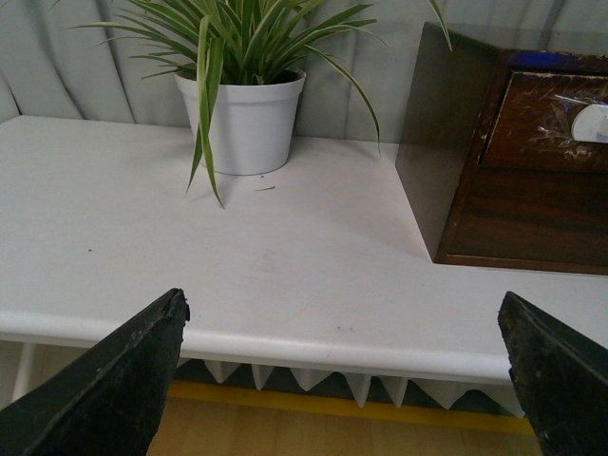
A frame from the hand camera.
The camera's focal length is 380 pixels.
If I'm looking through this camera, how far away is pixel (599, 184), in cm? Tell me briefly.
In camera coordinates, pixel (599, 184) has a depth of 34.2 centimetres.
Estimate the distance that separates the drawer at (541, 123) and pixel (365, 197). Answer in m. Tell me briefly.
Between the drawer at (541, 123) and pixel (365, 197), the distance is 0.250 metres.
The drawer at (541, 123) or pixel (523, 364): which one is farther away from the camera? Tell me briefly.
Depth comparison of the drawer at (541, 123) and pixel (523, 364): the farther is the drawer at (541, 123).
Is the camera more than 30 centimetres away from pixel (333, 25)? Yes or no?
Yes.
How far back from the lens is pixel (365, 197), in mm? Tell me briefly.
Pixel (365, 197) lies at roughly 533 millimetres from the camera.
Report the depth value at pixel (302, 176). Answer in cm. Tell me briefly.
Relative to the camera, pixel (302, 176) sits at a depth of 57.8 centimetres.
